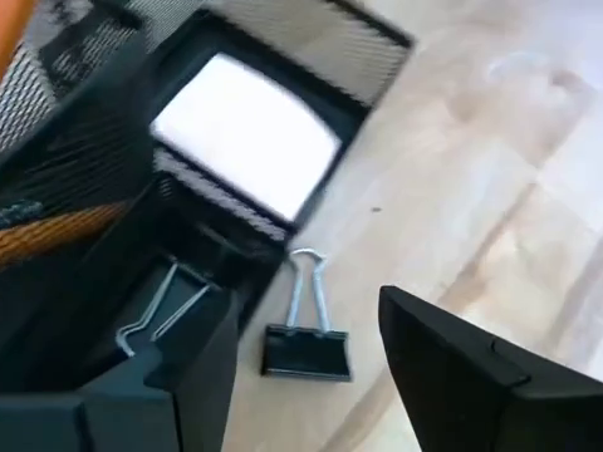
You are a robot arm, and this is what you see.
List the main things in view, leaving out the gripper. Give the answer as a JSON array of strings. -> ["black mesh organizer", "white paper-like item", "black binder clip on the wooden surface", "clip with silver handles inside the organizer", "orange-brown stick-like object", "light wooden surface"]
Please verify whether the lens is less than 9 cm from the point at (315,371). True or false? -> False.
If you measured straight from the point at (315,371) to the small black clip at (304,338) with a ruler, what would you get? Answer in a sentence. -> distance from the point at (315,371) to the small black clip at (304,338) is roughly 1.3 cm
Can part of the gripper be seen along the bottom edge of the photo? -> Yes, its dark fingers are visible.
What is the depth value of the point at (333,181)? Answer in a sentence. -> The point at (333,181) appears at a camera distance of 19.9 cm.
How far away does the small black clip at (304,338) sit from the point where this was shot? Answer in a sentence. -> The distance from the camera to the small black clip at (304,338) is 16.5 cm.
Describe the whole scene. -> A black mesh desk organizer sits on a light wooden surface, with a white paper-like item in one compartment and a clip with silver handles in another. A black binder clip lies on the wood beside it. Part of an orange-brown stick-like object shows at the left.
